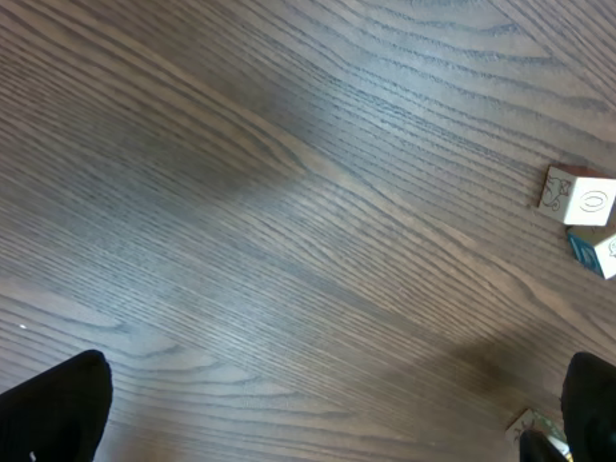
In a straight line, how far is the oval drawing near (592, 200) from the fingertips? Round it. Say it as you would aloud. twenty-four centimetres
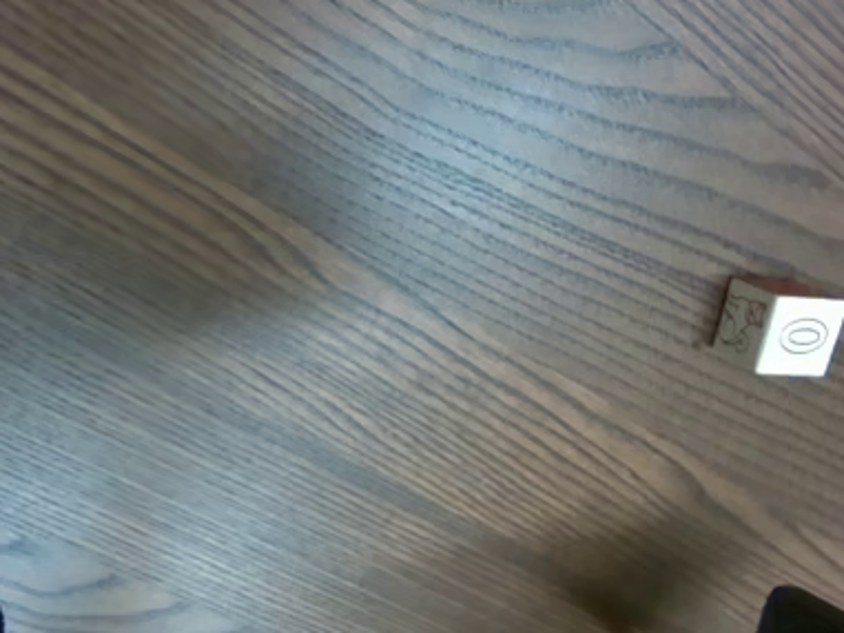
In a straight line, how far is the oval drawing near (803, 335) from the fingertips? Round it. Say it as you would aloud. twenty-four centimetres
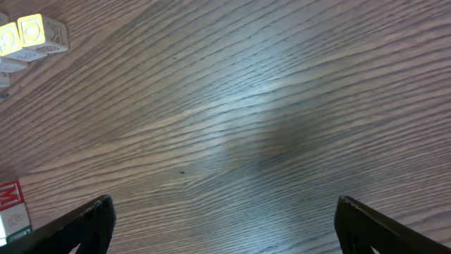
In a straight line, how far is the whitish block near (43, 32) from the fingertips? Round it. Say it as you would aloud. twenty-seven centimetres
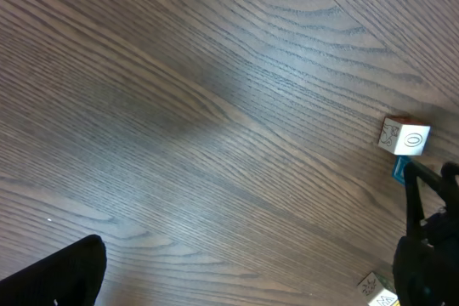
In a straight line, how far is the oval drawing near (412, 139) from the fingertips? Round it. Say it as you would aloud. twenty-four centimetres
